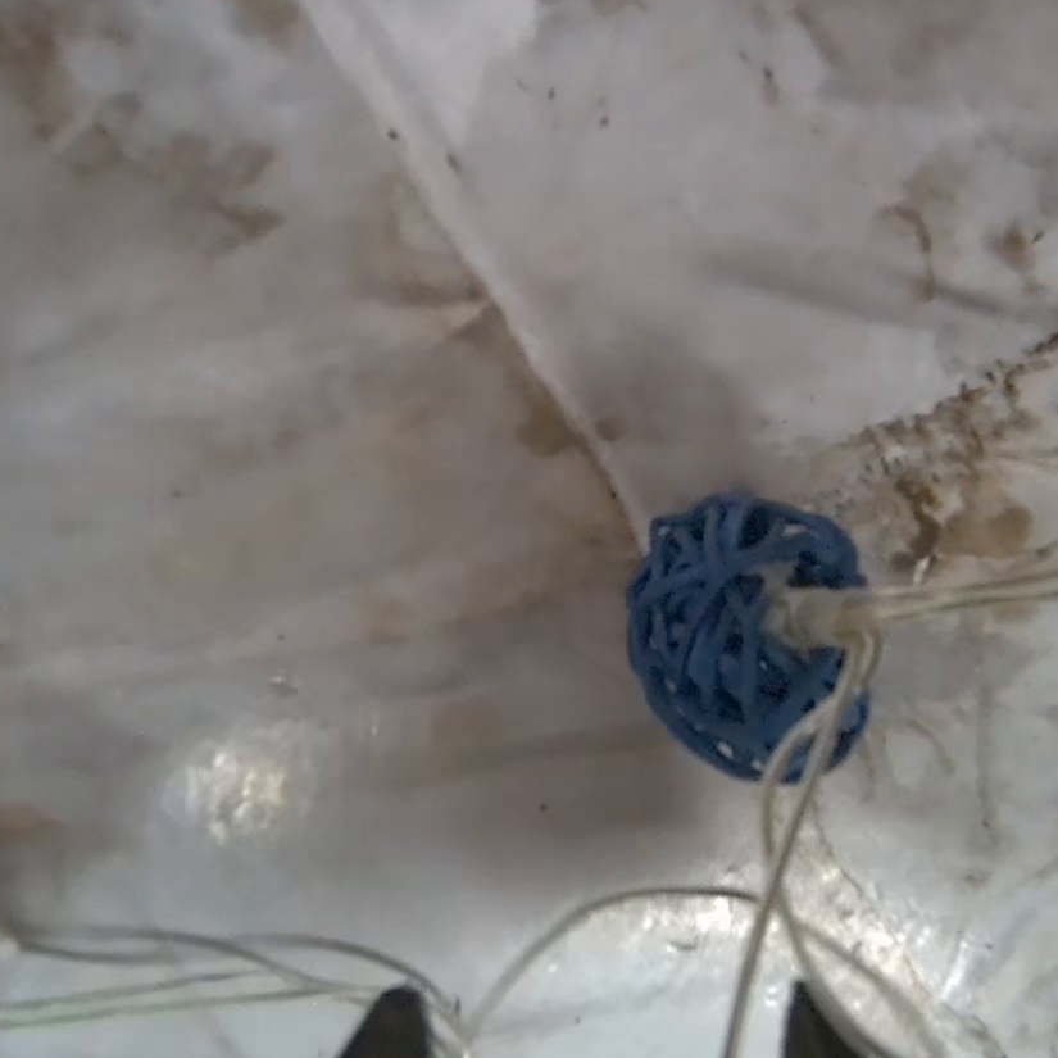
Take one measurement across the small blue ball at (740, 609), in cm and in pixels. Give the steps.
Actual size: about 3.1 cm
Edge pixels: (695, 751), (775, 503)
Size in the image = sqrt((775 - 695)^2 + (751 - 503)^2) = 261 px
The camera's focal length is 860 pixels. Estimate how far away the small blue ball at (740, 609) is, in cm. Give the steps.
Distance = focal length * actual size / size in the image = 860 * 3.1 / 261 = 10.2 cm
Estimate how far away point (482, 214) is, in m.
0.101
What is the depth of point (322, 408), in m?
0.103
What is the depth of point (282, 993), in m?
0.117
